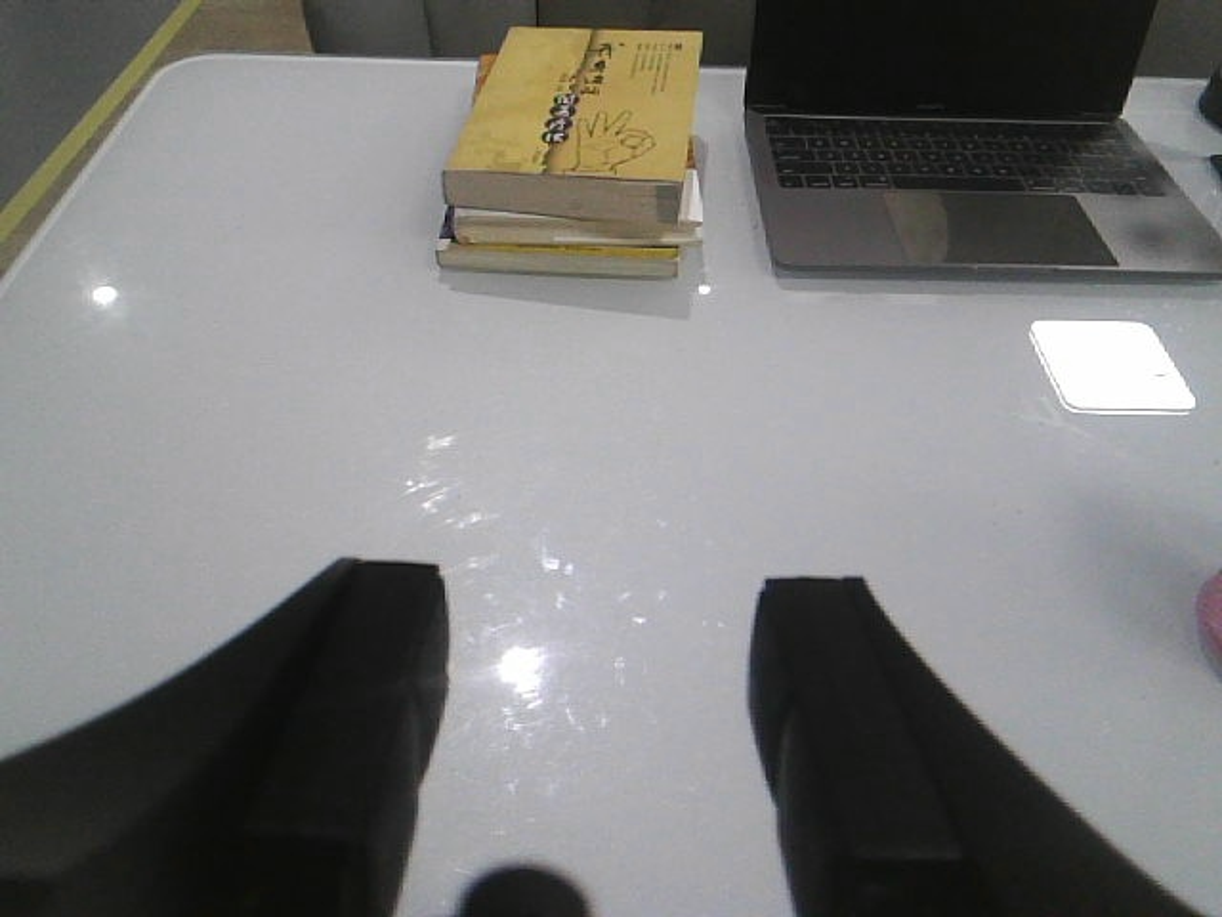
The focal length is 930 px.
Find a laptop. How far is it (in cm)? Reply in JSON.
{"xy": [930, 134], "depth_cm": 71.5}
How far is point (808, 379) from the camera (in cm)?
53.0
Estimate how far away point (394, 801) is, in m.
0.086
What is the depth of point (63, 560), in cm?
42.9
